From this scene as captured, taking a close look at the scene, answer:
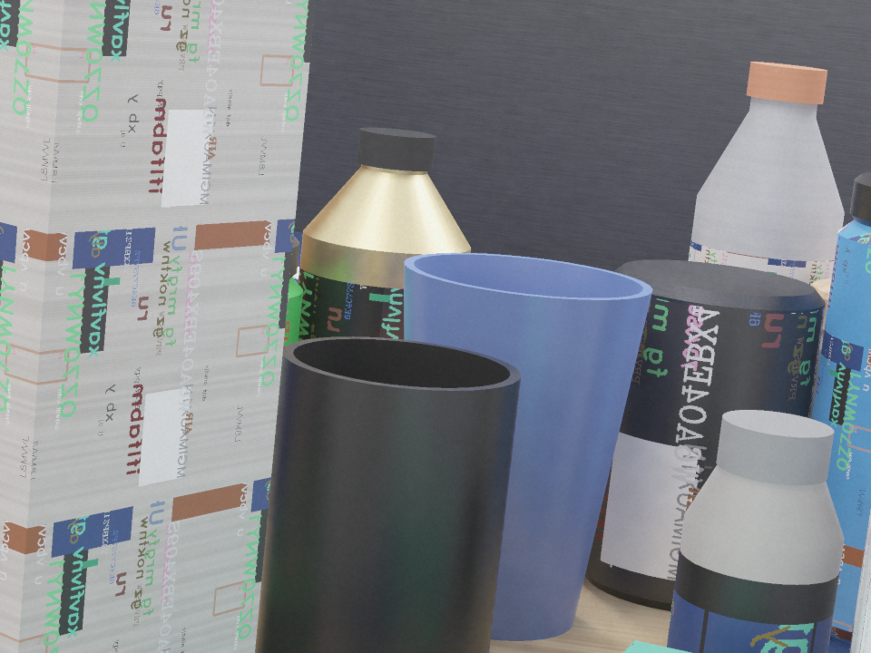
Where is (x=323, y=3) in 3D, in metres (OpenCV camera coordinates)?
(-0.079, -0.228, 1.433)

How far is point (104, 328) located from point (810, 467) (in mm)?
224

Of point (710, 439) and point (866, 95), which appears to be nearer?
point (710, 439)

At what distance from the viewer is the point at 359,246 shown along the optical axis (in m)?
0.77

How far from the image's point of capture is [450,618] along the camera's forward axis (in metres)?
0.55

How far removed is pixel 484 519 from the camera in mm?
553

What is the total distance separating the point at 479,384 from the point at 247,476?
16.6 centimetres

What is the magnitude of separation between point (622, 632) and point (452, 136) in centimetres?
79.8

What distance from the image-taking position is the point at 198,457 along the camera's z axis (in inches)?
16.41

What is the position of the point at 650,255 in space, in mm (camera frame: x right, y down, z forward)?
(147, -49, 1388)

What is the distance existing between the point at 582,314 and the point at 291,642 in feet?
0.44

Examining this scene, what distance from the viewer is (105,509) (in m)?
0.40

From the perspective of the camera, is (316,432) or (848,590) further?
(848,590)

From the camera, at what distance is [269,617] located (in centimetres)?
56.2

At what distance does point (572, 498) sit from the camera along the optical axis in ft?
2.07

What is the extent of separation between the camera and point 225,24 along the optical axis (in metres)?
0.40
